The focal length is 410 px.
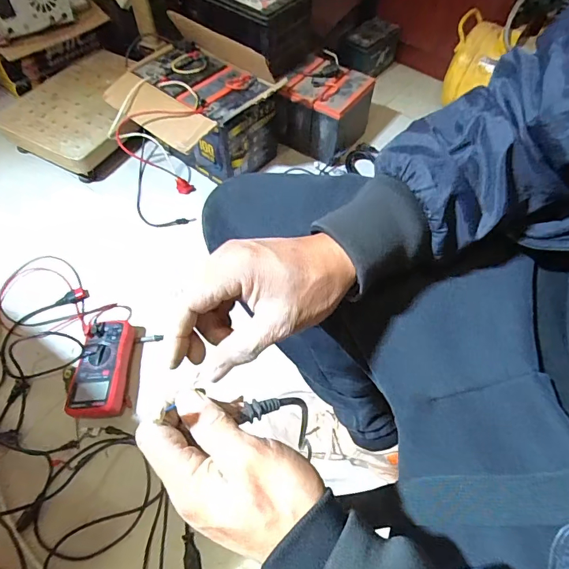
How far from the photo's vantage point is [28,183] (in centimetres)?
102.7

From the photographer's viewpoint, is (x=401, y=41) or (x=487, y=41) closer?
(x=487, y=41)

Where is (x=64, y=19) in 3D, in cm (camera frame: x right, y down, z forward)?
(-56.8, -68.5, 107.3)

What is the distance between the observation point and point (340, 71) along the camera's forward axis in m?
1.06

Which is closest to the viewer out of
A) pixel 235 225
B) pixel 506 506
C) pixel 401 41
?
pixel 506 506

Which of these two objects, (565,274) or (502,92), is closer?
(502,92)

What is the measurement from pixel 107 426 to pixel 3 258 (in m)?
0.49

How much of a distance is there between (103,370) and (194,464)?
58.7cm

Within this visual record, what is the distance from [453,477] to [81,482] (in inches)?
25.34

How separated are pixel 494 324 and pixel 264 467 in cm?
22.9

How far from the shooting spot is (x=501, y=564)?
0.27m

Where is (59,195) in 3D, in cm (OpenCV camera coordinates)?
(-56.3, -22.1, 103.6)

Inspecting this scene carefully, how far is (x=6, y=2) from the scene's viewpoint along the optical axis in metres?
0.95

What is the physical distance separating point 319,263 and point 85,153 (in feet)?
3.01

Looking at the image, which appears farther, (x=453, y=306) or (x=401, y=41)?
(x=401, y=41)

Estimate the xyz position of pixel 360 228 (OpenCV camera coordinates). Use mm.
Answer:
(56, -41, 303)

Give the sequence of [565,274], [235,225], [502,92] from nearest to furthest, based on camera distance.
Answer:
1. [502,92]
2. [565,274]
3. [235,225]

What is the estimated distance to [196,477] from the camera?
235mm

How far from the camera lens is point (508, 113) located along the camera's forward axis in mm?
304

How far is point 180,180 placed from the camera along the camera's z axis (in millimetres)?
1035

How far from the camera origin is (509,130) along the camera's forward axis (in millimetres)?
296

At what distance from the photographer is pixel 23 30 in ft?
3.38

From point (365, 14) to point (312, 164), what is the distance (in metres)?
0.64
